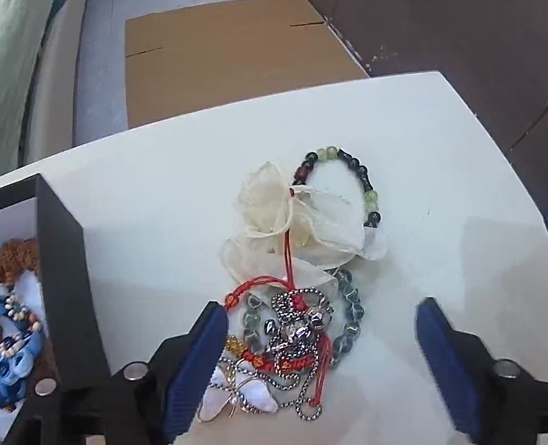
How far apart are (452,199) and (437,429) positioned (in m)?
0.15

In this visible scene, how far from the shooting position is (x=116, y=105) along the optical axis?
0.80 m

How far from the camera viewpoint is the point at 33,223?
5.81 inches

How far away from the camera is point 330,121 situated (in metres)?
0.23

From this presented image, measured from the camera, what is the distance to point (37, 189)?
0.13 m

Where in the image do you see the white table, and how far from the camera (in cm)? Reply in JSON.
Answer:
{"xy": [433, 179], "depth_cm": 22.0}

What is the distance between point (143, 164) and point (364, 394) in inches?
7.48

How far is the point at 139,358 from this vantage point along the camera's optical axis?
158 mm

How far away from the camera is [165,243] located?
0.19 m

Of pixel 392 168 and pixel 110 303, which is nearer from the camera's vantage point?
pixel 110 303

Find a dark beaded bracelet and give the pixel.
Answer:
(356, 174)

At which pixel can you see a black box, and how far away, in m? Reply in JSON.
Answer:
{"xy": [64, 256], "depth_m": 0.143}

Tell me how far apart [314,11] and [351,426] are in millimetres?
1276

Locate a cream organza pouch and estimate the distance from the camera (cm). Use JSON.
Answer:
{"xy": [301, 218], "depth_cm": 16.9}

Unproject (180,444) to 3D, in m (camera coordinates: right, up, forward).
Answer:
(-0.052, -0.111, 0.140)

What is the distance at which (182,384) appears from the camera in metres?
0.08

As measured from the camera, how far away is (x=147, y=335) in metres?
0.16

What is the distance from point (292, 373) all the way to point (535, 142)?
61.7 centimetres

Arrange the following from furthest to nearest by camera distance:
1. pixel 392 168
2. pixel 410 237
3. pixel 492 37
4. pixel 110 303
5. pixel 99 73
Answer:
pixel 99 73
pixel 492 37
pixel 392 168
pixel 410 237
pixel 110 303

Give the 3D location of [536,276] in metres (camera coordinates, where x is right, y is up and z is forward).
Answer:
(0.189, -0.042, 0.191)

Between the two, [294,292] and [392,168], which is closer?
[294,292]
